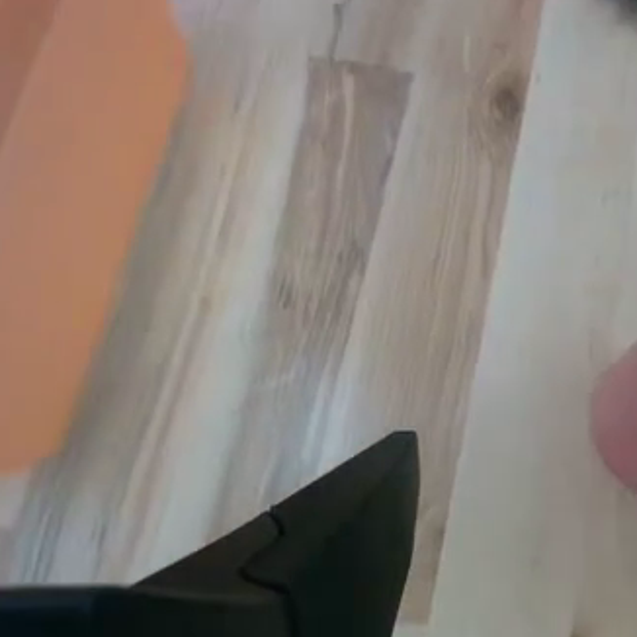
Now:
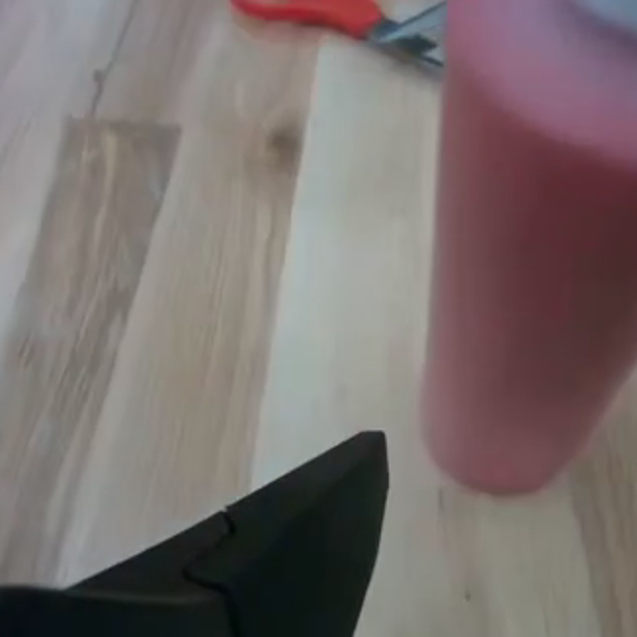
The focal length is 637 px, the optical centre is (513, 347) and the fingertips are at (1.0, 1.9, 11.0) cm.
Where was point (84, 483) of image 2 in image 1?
[331, 422]
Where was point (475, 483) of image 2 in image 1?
[630, 482]
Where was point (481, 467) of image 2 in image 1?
out of view
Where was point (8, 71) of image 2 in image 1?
[260, 0]
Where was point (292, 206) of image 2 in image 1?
[510, 175]
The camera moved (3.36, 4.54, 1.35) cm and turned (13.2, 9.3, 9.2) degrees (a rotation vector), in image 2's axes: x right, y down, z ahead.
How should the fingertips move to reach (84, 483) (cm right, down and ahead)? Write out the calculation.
In image 1: (331, 422)
Lens distortion: small
Without the rotation = (331, 422) rotated by (-13.2, -9.3, -9.2) degrees = (226, 629)
Disparity in y = 629 − 483 = 146 px
Pixels from centre = 629 − 347 = 282 px
Depth = (focal length × move down − pixels from centre × move ahead) / disparity = (637 × 4.54 − 282 × 1.35) / 146 = (2891.98 − 380.7) / 146 = 2511.28 / 146 = 17.2 cm
Right of the camera = (x − centre x) × depth / focal length = (84 − 513) × 17.2 / 637 = -11.6 cm
Down from the camera = (y − centre y) × depth / focal length = (483 − 347) × 17.2 / 637 = 3.7 cm
Offset = (right, down, depth) − fingertips = (-11.6, 3.7, 17.2) − (1.0, 1.9, 11.0) = (-12.6, 1.8, 6.2) cm
Is that point where the fingertips would close? no
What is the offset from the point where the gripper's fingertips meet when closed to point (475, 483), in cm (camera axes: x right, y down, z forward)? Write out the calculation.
In image 1: (630, 482)
Lens distortion: small
Without the rotation = (630, 482) rotated by (-13.2, -9.3, -9.2) degrees = (563, 627)
Disparity in y = 627 − 483 = 144 px
Pixels from centre = 627 − 347 = 280 px
Depth = (focal length × move down − pixels from centre × move ahead) / disparity = (637 × 4.54 − 280 × 1.35) / 144 = (2891.98 − 378) / 144 = 2513.98 / 144 = 17.5 cm
Right of the camera = (x − centre x) × depth / focal length = (475 − 513) × 17.5 / 637 = -1.0 cm
Down from the camera = (y − centre y) × depth / focal length = (483 − 347) × 17.5 / 637 = 3.7 cm
Offset = (right, down, depth) − fingertips = (-1.0, 3.7, 17.5) − (1.0, 1.9, 11.0) = (-2.0, 1.8, 6.5) cm
Is that point where the fingertips would close? no
